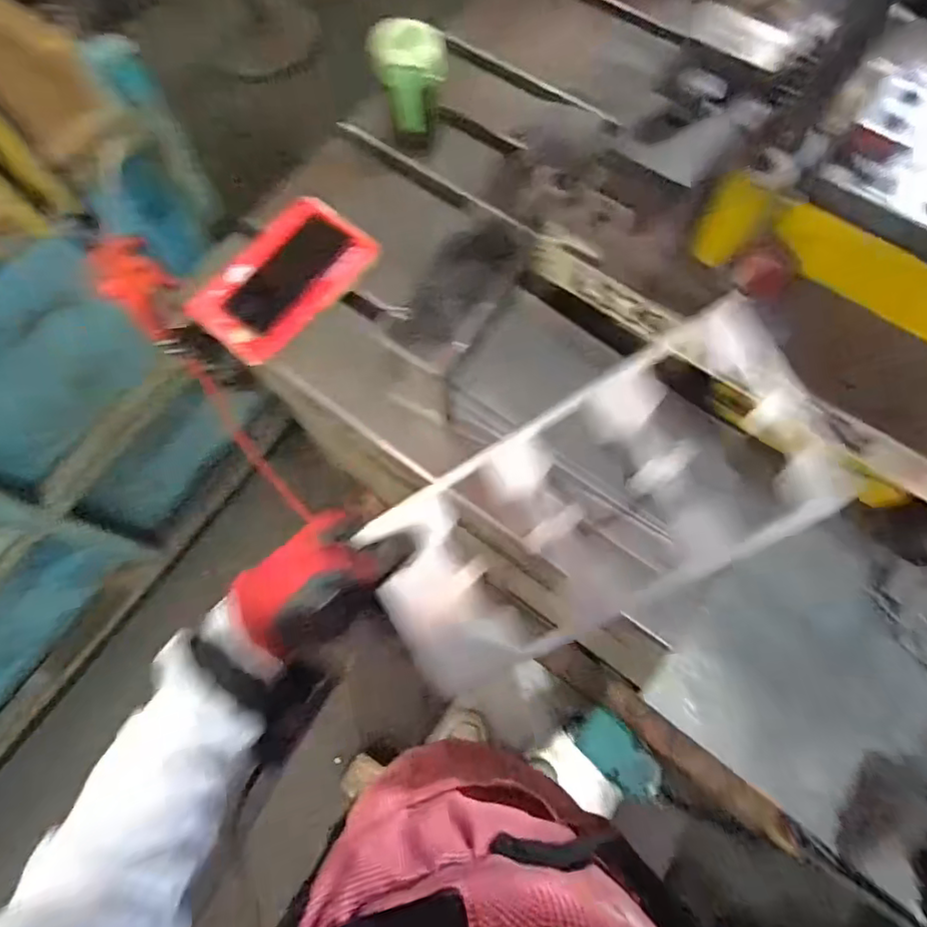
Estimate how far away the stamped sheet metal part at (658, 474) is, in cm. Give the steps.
Edges: (404, 642), (804, 388)
Actual size ≈ 27.2 cm
Size in pixels = √((804 − 404)² + (642 − 388)²) = 474 px
Focal length ≈ 580 px
Depth = focal length × actual size / size in pixels = 580 × 27.2 / 474 = 33.3 cm
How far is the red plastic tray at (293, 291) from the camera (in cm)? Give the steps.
Edges: (218, 342), (348, 220)
Actual size ≈ 20.5 cm
Size in pixels = √((348 − 218)² + (342 − 220)²) = 178 px
Depth = focal length × actual size / size in pixels = 580 × 20.5 / 178 = 66.8 cm
